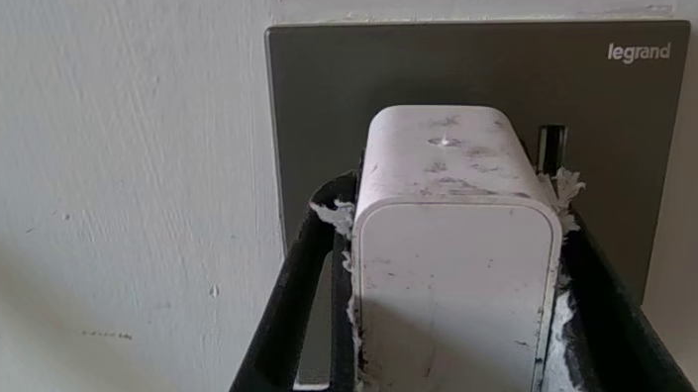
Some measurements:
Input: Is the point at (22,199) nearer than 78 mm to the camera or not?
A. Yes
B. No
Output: B. No
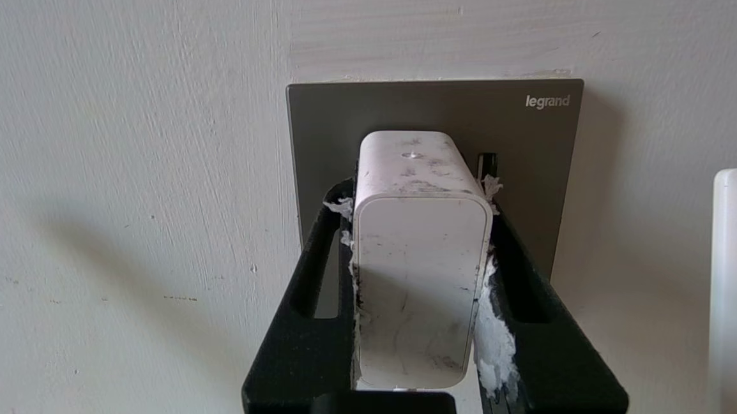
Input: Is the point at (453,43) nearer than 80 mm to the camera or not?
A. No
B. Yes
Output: A. No
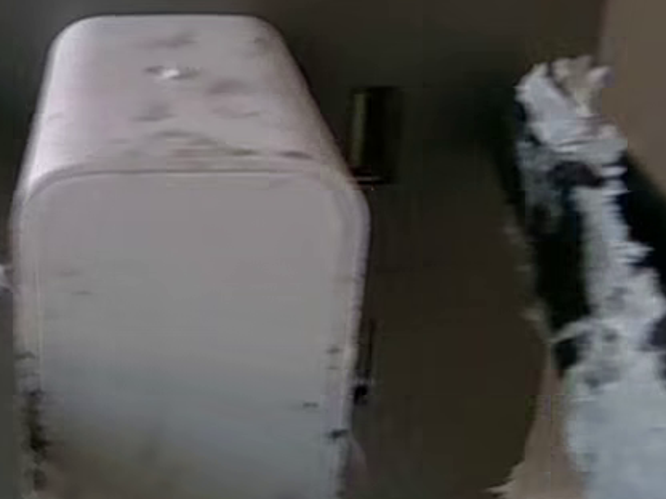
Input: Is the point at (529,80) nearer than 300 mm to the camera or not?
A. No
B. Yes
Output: B. Yes
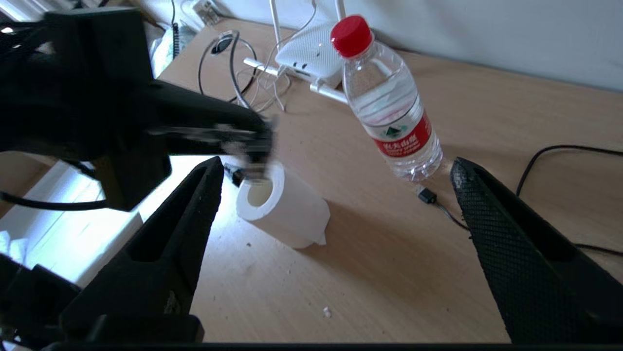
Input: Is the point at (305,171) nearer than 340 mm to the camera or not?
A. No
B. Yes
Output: A. No
